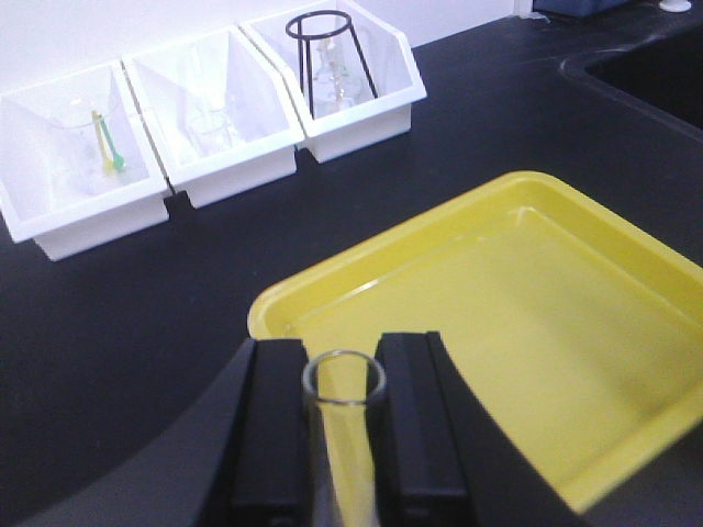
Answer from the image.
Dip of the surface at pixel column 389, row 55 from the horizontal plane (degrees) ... 82
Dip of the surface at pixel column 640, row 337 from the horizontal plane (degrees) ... 2
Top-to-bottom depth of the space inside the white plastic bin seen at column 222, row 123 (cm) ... 10.3
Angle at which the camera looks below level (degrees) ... 45
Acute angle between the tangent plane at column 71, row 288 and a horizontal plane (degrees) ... 0
